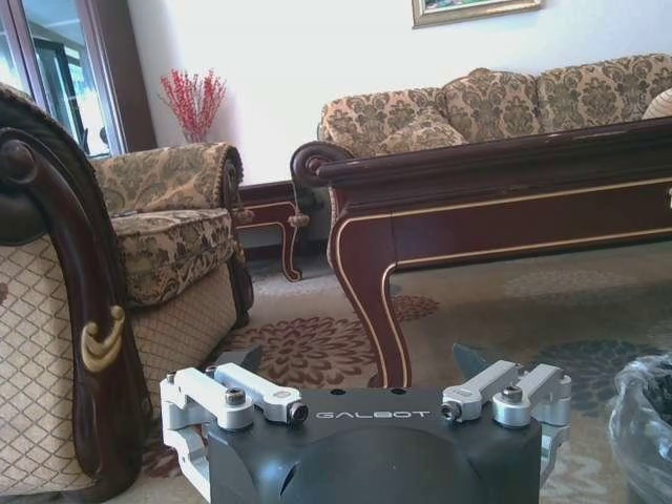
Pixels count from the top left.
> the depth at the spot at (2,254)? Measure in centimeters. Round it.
Looks like 58 cm.
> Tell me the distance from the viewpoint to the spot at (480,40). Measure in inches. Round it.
That's 103 in.
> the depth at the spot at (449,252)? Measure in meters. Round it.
0.78 m.
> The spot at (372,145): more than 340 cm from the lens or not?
nope
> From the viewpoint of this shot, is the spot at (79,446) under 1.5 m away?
yep
